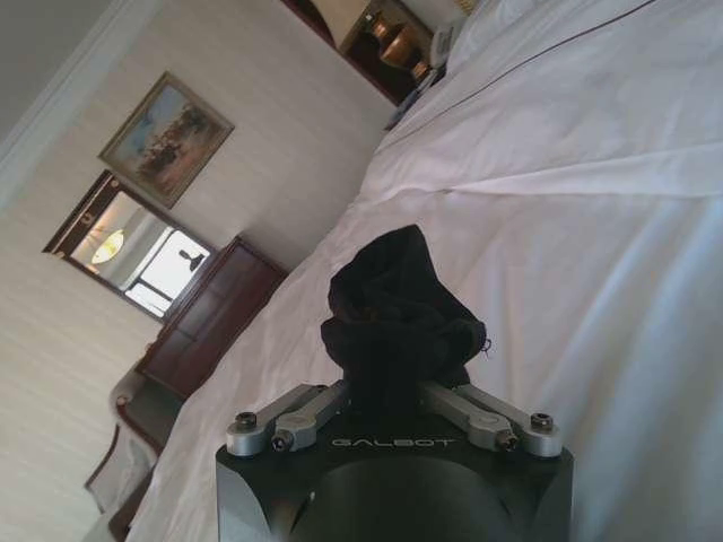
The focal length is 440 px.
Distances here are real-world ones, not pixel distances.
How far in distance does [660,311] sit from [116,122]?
3.675m

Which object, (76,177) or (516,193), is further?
(76,177)

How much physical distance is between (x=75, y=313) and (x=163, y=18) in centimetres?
226.1

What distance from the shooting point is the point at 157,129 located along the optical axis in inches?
127.57

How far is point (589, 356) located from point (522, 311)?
0.276 ft

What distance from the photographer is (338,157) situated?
11.608 feet

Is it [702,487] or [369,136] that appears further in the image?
[369,136]

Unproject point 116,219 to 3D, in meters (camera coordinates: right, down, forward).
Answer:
(-1.771, -0.408, 3.247)

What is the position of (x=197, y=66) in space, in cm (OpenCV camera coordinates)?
(-117.8, -154.2, 324.1)

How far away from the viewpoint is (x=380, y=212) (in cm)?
112.7

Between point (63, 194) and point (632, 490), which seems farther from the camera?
point (63, 194)

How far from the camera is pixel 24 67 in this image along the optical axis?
2714 mm

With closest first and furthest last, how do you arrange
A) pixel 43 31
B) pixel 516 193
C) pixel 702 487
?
pixel 702 487
pixel 516 193
pixel 43 31

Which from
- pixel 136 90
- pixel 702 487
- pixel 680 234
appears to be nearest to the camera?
pixel 702 487

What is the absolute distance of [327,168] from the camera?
3.535 metres

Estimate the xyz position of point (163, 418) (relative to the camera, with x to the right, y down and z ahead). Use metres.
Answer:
(-1.340, 0.995, 3.046)

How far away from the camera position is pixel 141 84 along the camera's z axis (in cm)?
318.7

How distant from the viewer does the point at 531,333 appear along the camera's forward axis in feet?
1.170

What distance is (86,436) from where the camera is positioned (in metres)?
3.437

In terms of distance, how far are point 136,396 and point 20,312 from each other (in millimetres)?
1186

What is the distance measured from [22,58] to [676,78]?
3.454m

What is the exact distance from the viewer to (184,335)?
3023 mm

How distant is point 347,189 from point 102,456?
2890mm
